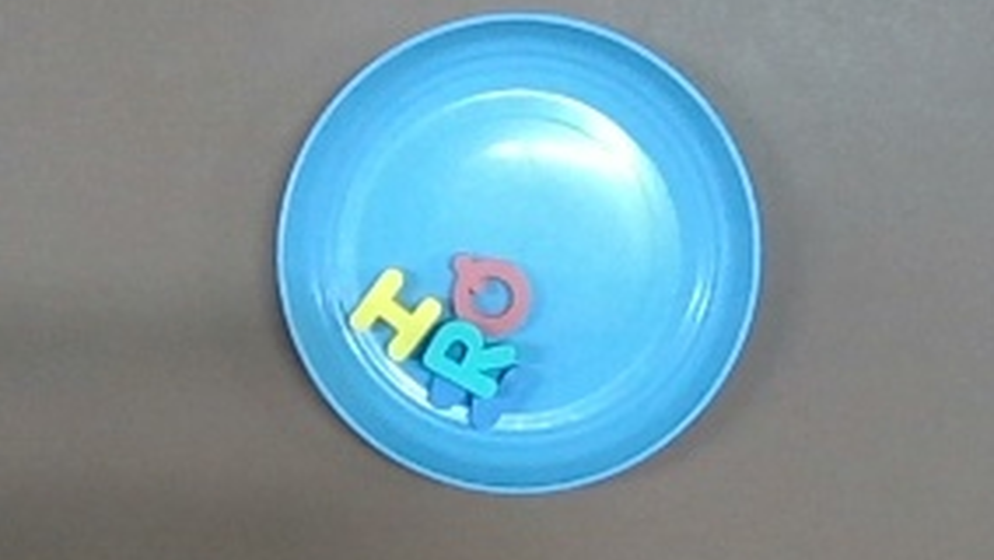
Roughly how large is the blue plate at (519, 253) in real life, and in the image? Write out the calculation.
Actual size: about 19.7 cm
Opposite edges: (278, 253), (757, 253)
Size in the image = 757 - 278 = 479 px
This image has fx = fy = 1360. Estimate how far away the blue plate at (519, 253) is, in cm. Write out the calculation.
Distance = focal length * actual size / size in the image = 1360 * 19.7 / 479 = 55.9 cm
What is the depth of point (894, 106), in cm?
56.5
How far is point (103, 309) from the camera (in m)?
0.59
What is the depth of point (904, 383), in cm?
58.0
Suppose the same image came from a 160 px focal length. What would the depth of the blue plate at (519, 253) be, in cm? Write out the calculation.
Distance = focal length * actual size / size in the image = 160 * 19.7 / 479 = 6.6 cm
